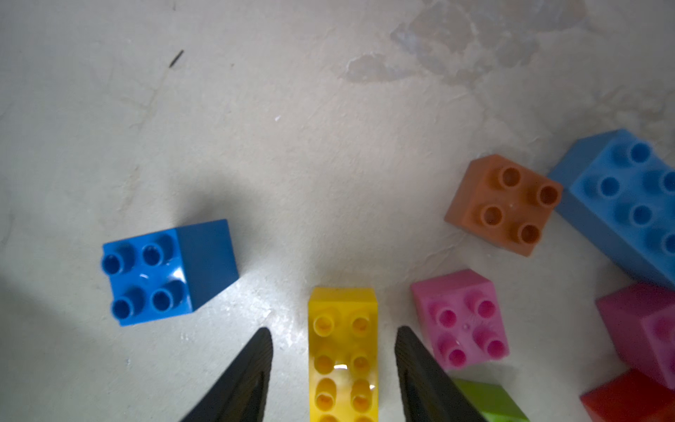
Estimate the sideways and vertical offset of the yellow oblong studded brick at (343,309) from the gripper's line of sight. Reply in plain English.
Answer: 0.004 m right and 0.002 m up, roughly.
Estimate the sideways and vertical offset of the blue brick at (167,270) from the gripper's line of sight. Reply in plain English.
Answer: 0.067 m left and 0.026 m up, roughly.
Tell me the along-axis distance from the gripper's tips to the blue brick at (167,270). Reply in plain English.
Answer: 0.011 m ahead.
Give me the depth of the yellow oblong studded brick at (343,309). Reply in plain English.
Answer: 0.108 m, roughly.
